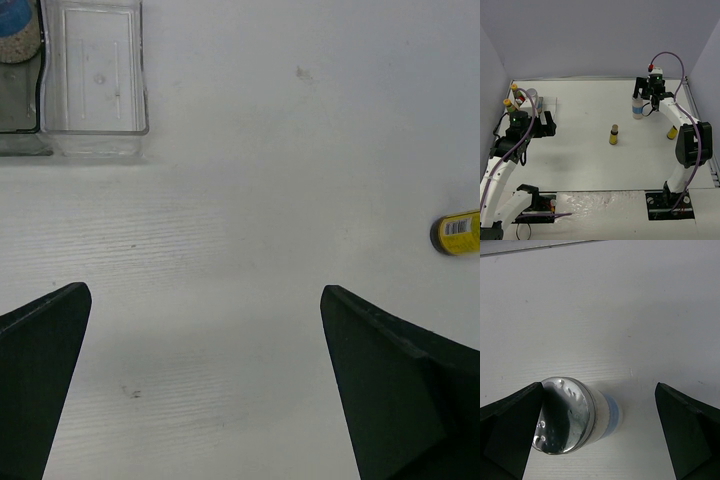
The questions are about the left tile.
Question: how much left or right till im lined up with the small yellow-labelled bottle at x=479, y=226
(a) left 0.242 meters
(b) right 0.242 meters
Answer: b

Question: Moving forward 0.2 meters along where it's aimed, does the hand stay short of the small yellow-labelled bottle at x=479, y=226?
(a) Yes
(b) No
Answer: b

